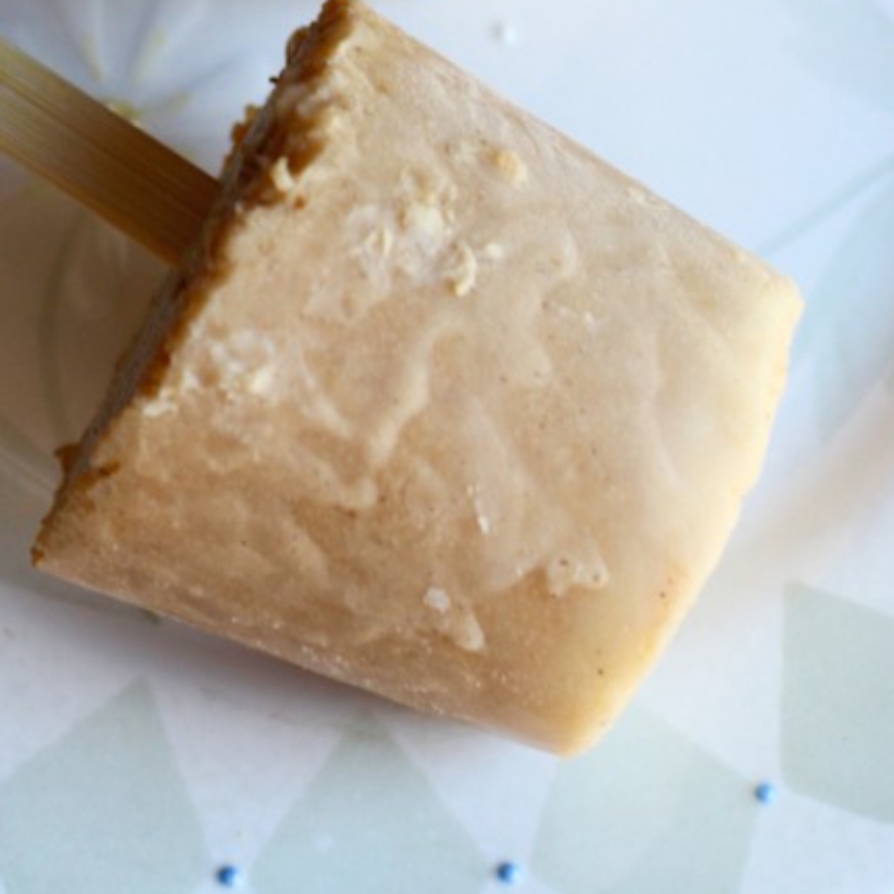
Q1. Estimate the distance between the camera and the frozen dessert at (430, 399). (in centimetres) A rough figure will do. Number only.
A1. 27

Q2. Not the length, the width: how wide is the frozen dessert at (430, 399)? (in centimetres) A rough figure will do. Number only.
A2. 6

